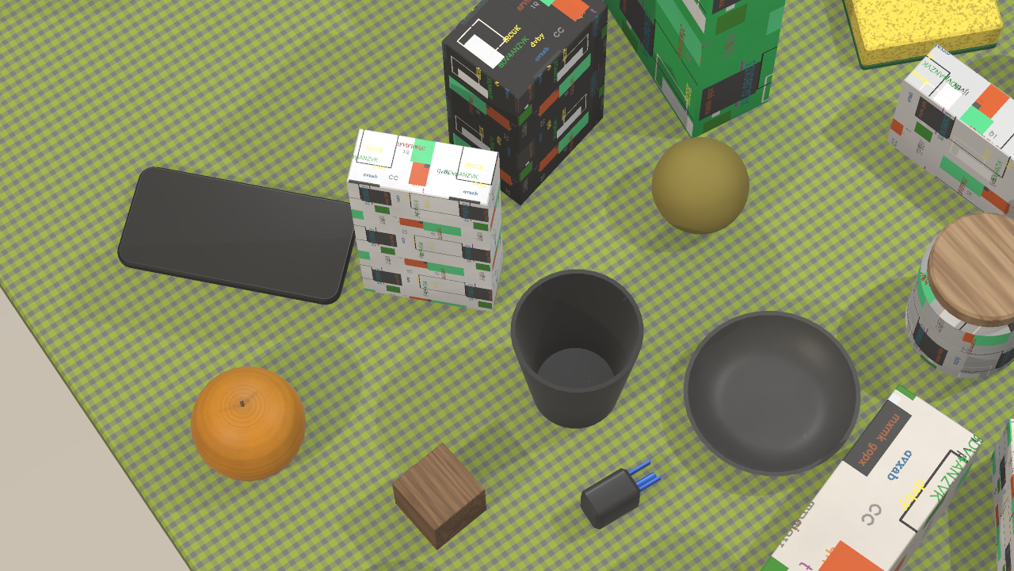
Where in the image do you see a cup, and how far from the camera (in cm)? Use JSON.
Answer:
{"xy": [576, 344], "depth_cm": 171.1}

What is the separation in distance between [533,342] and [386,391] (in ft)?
0.362

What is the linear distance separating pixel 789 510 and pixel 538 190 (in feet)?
0.942

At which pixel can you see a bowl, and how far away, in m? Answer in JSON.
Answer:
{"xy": [771, 393], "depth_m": 1.701}

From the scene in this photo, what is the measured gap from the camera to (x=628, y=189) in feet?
5.796

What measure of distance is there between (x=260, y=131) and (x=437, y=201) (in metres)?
0.253

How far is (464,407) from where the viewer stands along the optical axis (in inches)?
67.09

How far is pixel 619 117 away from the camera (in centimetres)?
178.9

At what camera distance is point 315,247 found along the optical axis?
174.3 cm

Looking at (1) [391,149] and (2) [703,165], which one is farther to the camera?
(2) [703,165]

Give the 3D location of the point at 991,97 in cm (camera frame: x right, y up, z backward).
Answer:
(32.3, 12.5, -168.6)

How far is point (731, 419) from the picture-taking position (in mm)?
1694

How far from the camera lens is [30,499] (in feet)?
7.887

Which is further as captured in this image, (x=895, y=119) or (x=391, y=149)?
(x=895, y=119)

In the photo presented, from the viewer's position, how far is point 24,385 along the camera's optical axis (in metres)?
2.450

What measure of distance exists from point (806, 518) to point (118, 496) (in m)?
1.001

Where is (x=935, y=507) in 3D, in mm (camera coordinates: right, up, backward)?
(268, -139, -1581)

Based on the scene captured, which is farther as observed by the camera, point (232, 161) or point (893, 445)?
point (232, 161)

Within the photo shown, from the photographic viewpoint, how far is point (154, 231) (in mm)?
1750
